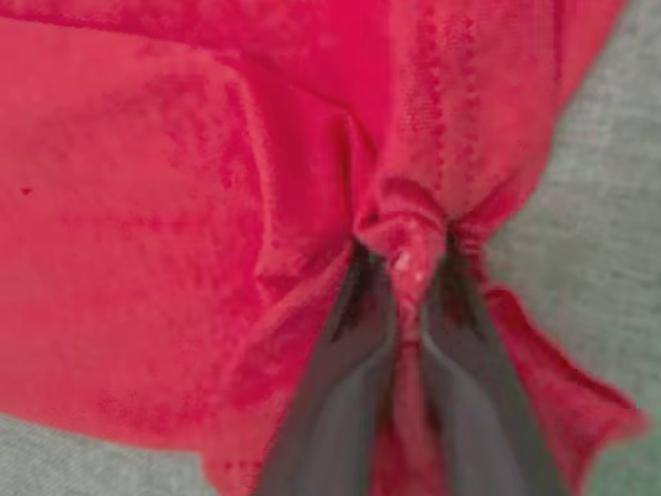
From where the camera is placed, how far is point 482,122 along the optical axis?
0.257 feet

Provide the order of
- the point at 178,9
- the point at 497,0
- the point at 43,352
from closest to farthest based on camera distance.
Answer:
the point at 497,0
the point at 178,9
the point at 43,352

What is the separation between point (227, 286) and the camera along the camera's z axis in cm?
10.1

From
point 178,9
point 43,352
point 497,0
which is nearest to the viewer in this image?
point 497,0

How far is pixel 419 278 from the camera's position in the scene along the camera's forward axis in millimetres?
81

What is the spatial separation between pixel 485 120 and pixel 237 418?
6.3 cm

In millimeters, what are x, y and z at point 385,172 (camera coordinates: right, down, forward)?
(8, -11, 83)

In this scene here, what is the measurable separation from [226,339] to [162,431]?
23 mm

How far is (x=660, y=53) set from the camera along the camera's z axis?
2.89 inches

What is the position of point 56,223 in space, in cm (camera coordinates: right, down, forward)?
(-4.8, -0.4, 11.1)

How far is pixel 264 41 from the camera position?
9.3cm

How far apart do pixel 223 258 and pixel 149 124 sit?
0.080 ft

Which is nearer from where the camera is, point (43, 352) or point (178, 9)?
point (178, 9)

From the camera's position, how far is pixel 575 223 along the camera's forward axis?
0.264 ft

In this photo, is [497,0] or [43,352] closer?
[497,0]

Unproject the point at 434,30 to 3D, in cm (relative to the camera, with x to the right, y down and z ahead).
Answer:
(1.3, -2.8, 7.6)

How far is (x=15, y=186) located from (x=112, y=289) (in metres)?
0.025

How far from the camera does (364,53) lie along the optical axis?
87 mm

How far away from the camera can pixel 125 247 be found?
0.108 m

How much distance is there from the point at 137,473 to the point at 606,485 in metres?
0.085

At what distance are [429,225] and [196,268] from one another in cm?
4.2

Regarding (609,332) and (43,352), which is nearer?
(609,332)

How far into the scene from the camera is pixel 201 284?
103mm
